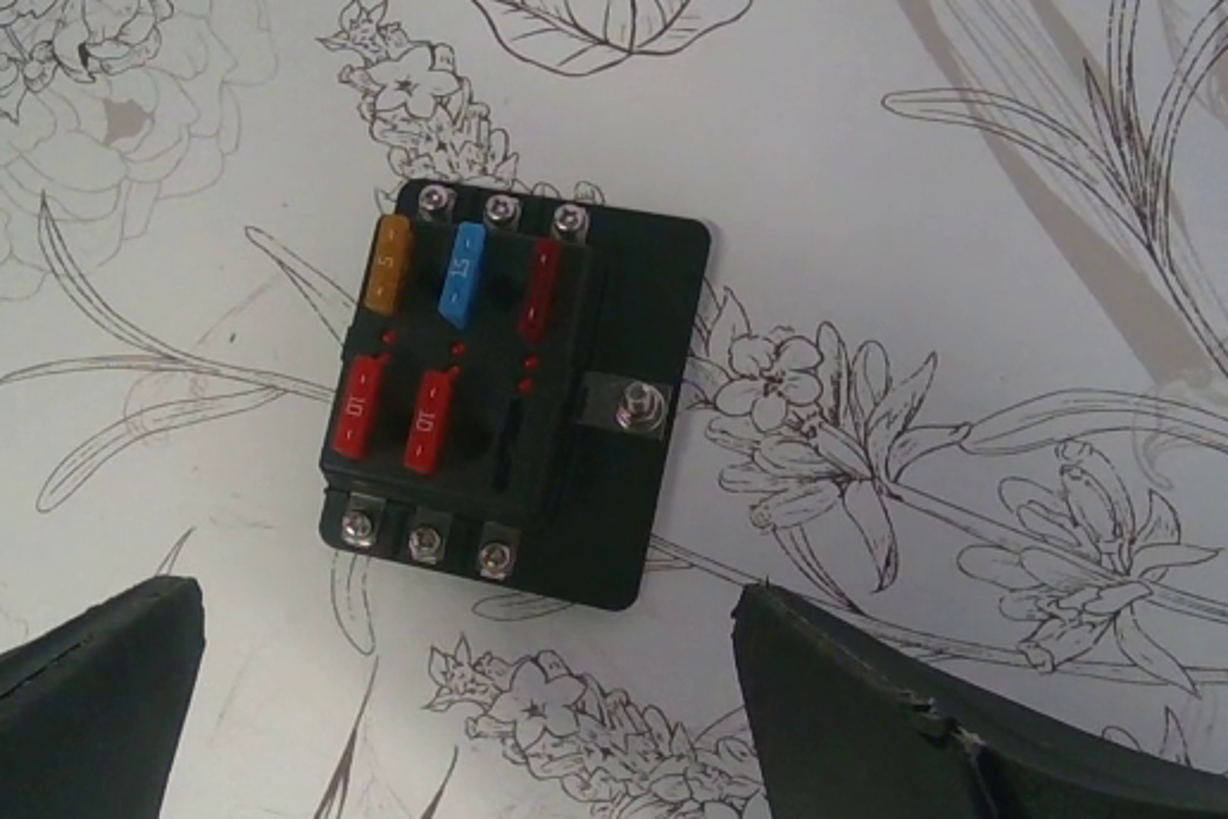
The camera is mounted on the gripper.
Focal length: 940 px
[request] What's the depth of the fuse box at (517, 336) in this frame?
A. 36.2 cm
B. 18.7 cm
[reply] B
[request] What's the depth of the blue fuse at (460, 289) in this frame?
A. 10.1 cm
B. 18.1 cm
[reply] B
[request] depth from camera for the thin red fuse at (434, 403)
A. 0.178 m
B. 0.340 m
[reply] A
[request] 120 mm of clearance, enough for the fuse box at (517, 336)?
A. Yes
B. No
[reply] A
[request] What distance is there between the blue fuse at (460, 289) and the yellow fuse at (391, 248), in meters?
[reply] 0.017 m
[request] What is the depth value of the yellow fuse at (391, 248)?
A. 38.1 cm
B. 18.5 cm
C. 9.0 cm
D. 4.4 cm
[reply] B
